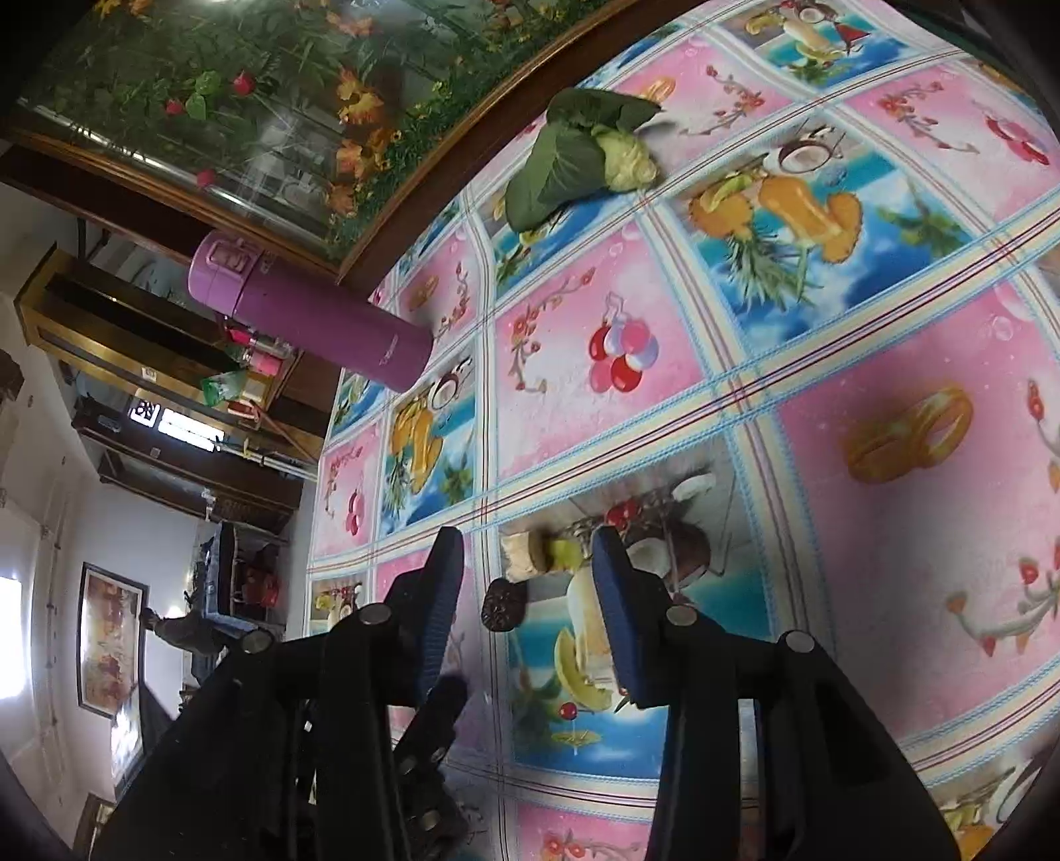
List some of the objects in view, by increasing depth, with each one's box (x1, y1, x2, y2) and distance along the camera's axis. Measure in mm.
1. dark brown round object: [667, 519, 712, 582]; 136 mm
2. dark brown round object: [481, 578, 528, 633]; 181 mm
3. green leafy vegetable: [547, 88, 661, 132]; 190 mm
4. green leafy vegetable: [505, 122, 606, 232]; 223 mm
5. purple thermos bottle: [188, 231, 433, 391]; 254 mm

